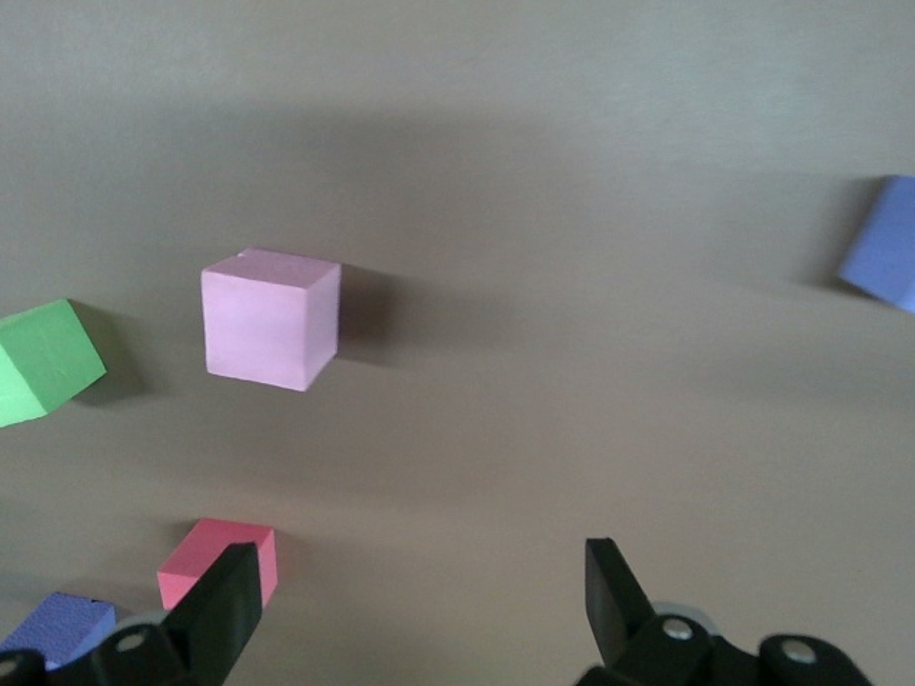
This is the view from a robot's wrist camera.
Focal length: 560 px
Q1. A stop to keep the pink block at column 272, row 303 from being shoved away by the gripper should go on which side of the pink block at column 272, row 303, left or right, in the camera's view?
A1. left

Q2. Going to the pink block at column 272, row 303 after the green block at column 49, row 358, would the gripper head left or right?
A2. right

